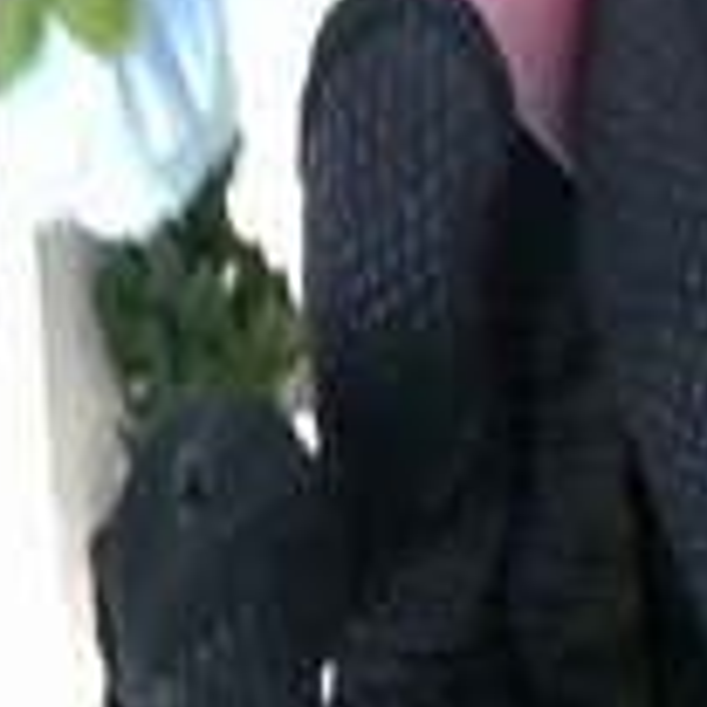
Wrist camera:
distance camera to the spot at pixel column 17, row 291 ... 117.1 in
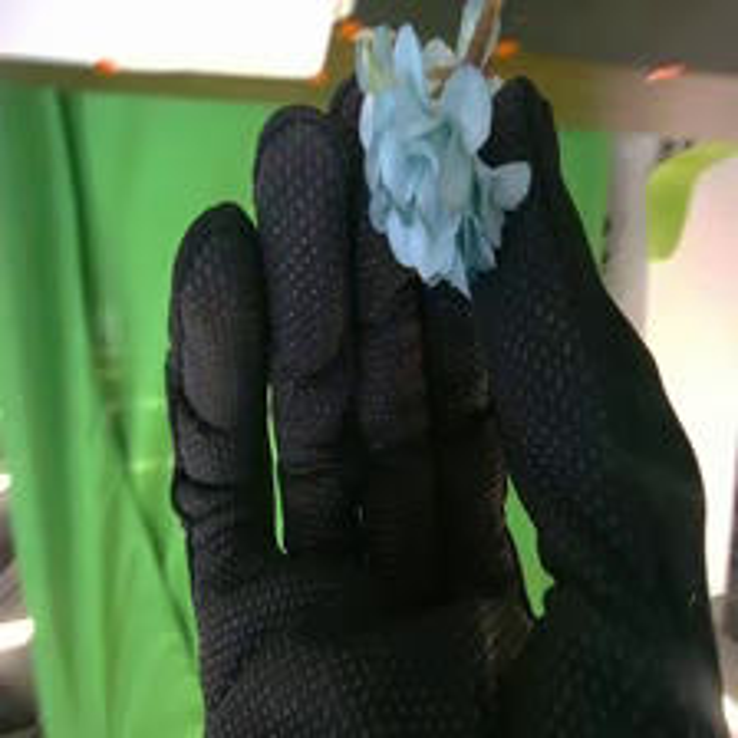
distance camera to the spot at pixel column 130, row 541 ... 45.8 in
